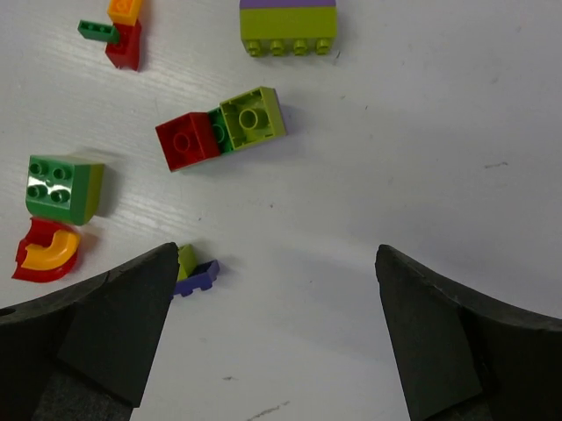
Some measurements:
Straight-line range from the fingertips to the purple lego at (x=204, y=275): 124 millimeters.
Straight-line range from the fingertips to the dark green lego at (x=94, y=31): 205 millimeters.
Straight-line range from the fingertips to the green block at (x=252, y=114): 108 millimeters.
